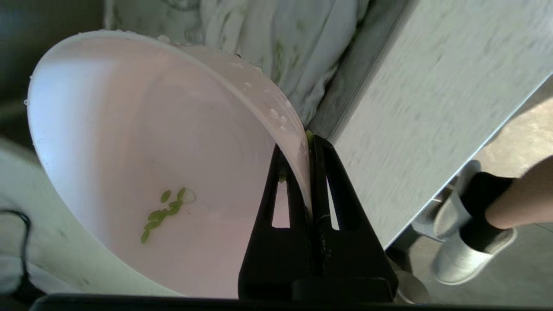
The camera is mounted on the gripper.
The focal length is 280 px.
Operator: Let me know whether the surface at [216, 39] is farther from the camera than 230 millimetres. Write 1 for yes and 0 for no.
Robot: 1
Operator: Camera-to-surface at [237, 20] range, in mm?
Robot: Around 397 millimetres.
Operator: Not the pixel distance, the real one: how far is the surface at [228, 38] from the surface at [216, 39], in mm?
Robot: It's about 19 millimetres.
